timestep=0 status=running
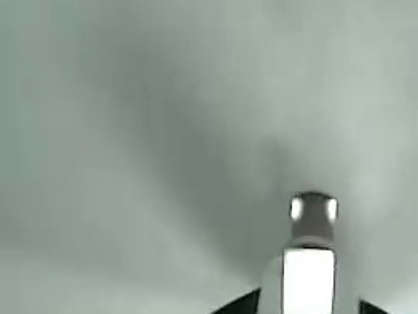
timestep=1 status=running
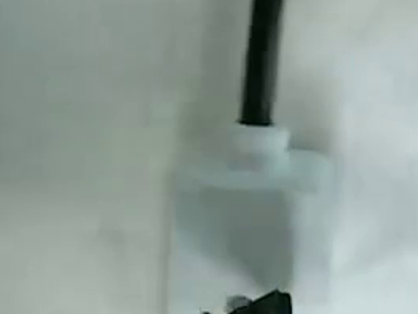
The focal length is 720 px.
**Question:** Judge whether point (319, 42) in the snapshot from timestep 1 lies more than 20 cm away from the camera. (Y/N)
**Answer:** N

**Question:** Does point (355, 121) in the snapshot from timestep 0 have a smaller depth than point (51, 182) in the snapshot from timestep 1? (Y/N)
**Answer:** Y

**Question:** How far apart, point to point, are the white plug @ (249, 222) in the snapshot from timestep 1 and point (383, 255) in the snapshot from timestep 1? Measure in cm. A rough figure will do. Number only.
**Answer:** 3

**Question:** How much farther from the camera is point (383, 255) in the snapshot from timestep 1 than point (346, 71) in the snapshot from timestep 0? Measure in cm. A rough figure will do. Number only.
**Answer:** 4

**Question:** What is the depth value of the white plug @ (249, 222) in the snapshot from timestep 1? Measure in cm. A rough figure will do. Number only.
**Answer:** 14

